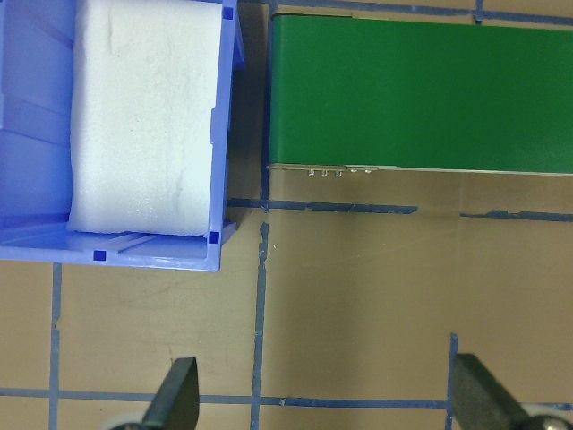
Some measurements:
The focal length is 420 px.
> Across and up/down, how far is the blue plastic bin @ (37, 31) from where the TCP is pointing?
249 mm left, 203 mm up
> How far away from the viewer does the blue plastic bin sit?
about 386 mm
